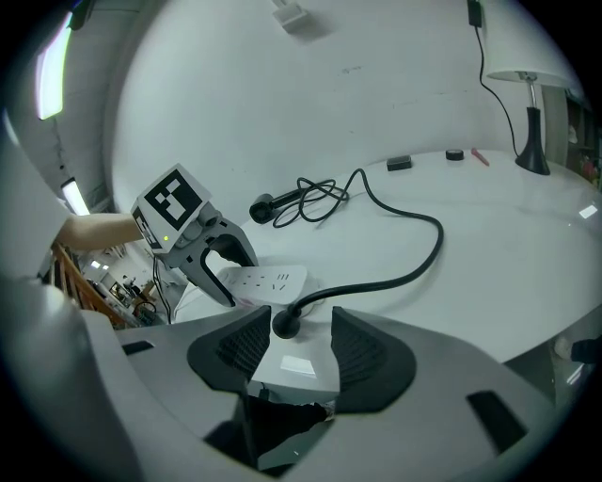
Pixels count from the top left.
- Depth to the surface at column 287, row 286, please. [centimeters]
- 15.0 centimeters
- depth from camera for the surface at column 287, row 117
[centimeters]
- 39.2 centimeters
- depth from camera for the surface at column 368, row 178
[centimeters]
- 34.8 centimeters
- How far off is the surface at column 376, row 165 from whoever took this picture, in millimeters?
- 395 millimeters
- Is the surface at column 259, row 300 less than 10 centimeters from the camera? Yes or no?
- no
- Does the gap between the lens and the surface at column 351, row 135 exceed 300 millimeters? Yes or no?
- yes
